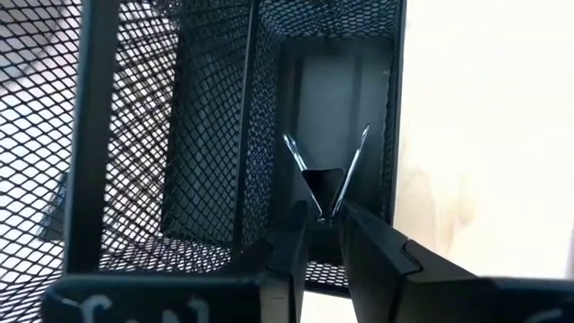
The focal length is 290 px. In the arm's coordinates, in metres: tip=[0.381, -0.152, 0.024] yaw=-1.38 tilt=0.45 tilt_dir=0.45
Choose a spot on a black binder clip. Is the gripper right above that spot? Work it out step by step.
Black binder clip: at (323, 183)
Where the gripper would land: (318, 210)
Offset right in the picture ≈ 0.003 m
Offset up in the picture ≈ 0.013 m
Picture right, in the arm's axes = (cos(yaw), sin(yaw)) = (cos(-1.38), sin(-1.38)) = (0.190, -0.982)
Picture up, in the arm's axes = (-sin(yaw), cos(yaw)) = (0.982, 0.190)
Move = offset right × picture right + offset up × picture up = 0.003 × (0.190, -0.982) + 0.013 × (0.982, 0.190) = (0.013, 0.000) m
Target = tip + move = (0.381, -0.152) + (0.013, 0.000) = (0.394, -0.152) m
Distance to move = √(0.013² + 0.000²) = 0.013 m
Lined up (within 0.02 m)? 0.013 < 0.02, so yes
